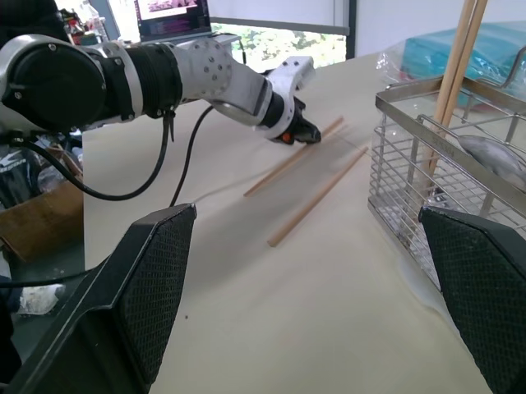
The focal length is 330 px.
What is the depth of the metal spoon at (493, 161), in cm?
18.2
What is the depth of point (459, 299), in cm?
8.1
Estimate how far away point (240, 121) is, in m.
0.38
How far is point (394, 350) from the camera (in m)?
0.24
